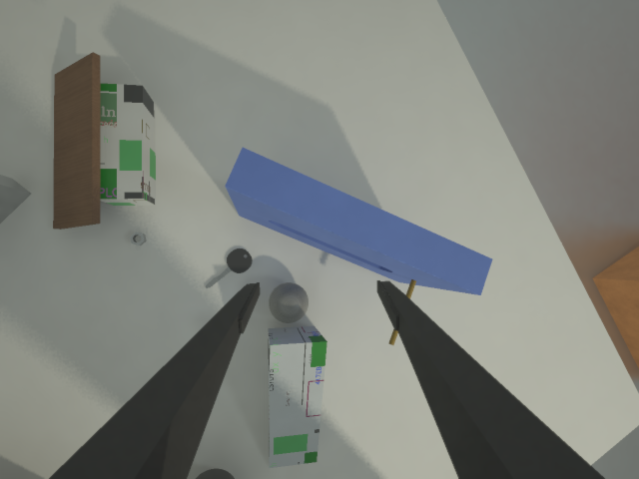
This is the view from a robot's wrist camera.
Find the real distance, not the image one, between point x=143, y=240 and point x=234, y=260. 9.4 cm
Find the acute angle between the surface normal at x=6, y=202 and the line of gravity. 90°
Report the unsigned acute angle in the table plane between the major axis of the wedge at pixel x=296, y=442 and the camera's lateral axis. 89°
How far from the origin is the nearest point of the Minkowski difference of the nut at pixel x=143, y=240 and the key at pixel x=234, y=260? 7.8 cm
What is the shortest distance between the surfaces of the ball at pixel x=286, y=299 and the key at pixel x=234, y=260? 3.7 cm
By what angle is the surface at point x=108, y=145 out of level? 0°
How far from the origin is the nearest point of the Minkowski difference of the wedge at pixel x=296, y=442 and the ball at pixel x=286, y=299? 0.9 cm
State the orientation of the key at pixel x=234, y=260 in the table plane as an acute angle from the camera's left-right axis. 30°
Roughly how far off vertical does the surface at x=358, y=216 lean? 90°
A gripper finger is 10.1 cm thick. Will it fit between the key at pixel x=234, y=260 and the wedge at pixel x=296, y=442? no
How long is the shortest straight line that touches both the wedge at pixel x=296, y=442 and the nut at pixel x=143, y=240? 16.1 cm
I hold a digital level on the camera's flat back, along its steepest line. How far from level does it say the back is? 11°
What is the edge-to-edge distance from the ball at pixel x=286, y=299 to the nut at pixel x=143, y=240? 14.3 cm
